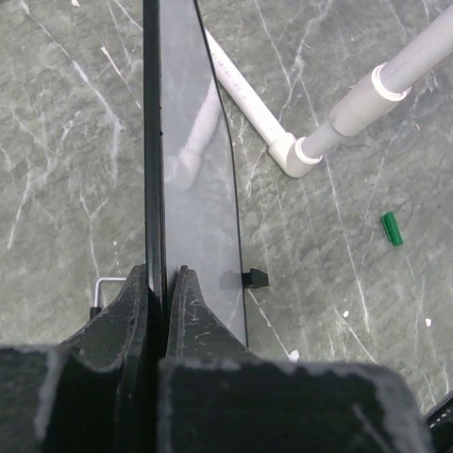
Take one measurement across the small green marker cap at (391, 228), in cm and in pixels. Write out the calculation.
Actual size ≈ 4.0 cm
Endpoints: (386, 213), (397, 246)
Size in pixels = √((397 − 386)² + (246 − 213)²) = 35 px
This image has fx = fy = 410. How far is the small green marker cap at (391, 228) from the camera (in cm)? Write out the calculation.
Distance = focal length × actual size / size in pixels = 410 × 4.0 / 35 = 46.9 cm
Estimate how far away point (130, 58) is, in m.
0.486
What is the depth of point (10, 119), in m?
0.432
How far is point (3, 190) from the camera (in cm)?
41.0
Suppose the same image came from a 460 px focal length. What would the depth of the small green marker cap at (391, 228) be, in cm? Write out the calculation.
Distance = focal length × actual size / size in pixels = 460 × 4.0 / 35 = 52.6 cm
